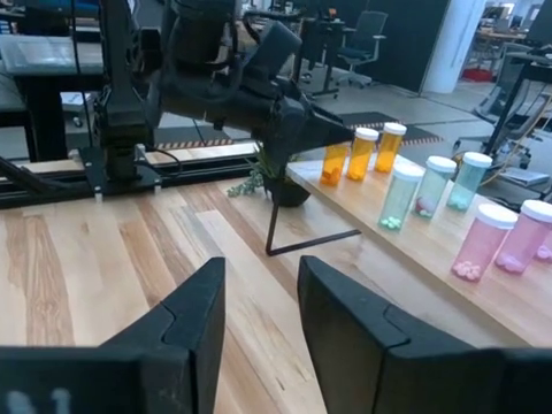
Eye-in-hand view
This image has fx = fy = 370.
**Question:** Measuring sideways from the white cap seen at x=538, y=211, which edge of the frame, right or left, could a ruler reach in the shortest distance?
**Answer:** right

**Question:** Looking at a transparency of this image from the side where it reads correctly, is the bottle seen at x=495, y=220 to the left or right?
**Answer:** right

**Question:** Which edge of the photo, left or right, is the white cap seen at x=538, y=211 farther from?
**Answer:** left

